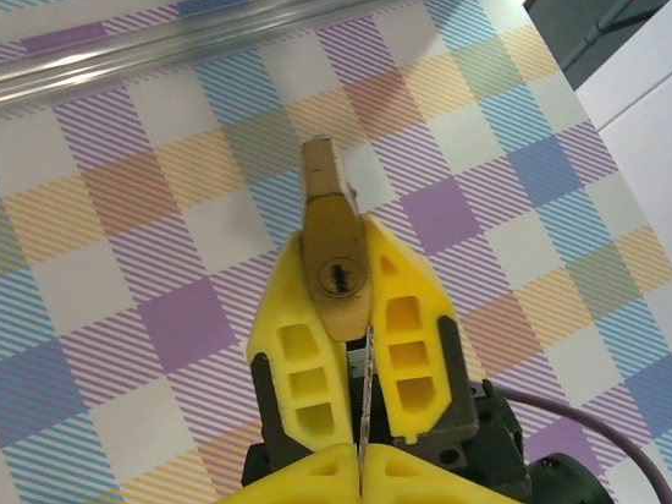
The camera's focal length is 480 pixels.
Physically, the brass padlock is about 61 millimeters in length.
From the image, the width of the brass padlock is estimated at 16 millimeters.
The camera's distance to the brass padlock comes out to 125 millimeters.
